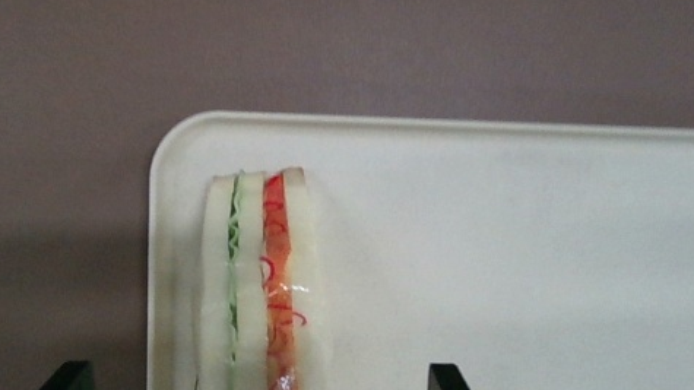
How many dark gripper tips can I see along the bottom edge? Two
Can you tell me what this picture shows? A layered item that looks like a sandwich, with green and reddish-orange fillings, lies on a pale tray on a brownish surface, with two dark gripper tips at the bottom edge.
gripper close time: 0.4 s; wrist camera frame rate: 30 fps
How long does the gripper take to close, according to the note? The gripper close time is 0.4 s.
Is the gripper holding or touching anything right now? Nothing that can be seen
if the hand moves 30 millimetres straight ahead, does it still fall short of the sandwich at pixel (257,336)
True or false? True.
